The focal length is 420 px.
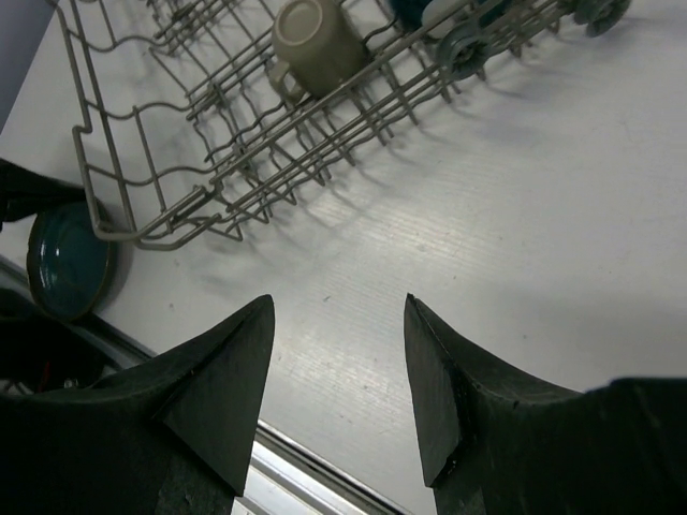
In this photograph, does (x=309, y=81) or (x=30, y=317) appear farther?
(x=30, y=317)

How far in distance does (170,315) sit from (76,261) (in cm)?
14.9

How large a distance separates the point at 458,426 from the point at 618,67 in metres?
0.311

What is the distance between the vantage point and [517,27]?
0.287m

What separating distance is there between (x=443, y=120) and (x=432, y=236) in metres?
0.092

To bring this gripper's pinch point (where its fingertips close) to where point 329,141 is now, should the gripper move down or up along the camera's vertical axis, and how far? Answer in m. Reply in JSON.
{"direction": "up", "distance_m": 0.104}

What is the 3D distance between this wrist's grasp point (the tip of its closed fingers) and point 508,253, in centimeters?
17.8

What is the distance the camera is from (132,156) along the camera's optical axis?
456 mm

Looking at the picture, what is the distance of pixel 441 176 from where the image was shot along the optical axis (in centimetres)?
31.6

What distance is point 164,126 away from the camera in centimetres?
44.5

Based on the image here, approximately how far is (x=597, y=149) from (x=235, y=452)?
285 mm

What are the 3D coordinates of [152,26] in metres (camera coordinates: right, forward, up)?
(-0.232, 0.486, 0.267)

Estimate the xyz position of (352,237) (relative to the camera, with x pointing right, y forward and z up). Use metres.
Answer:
(0.000, 0.334, 0.014)

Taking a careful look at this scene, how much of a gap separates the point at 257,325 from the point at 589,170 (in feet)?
0.828

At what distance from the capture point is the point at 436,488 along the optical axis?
9.2 cm

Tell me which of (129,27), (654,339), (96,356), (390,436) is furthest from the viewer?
(129,27)

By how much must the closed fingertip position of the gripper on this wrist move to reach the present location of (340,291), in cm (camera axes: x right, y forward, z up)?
(-0.3, 18.0, -0.9)

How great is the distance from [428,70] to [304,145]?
130mm

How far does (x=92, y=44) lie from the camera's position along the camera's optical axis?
1.725 feet

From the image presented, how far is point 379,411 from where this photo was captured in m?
0.299

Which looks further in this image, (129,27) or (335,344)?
(129,27)

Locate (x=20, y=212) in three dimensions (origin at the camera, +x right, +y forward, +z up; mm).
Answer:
(-293, 369, 38)

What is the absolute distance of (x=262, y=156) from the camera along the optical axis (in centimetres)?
38.0

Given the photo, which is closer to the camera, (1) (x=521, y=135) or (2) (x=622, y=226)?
(2) (x=622, y=226)

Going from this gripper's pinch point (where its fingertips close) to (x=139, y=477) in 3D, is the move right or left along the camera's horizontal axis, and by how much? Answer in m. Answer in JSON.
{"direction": "left", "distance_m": 0.026}

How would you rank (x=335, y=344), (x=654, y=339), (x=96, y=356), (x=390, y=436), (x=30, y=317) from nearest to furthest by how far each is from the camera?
(x=654, y=339)
(x=390, y=436)
(x=335, y=344)
(x=96, y=356)
(x=30, y=317)

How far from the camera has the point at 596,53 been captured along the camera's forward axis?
290mm
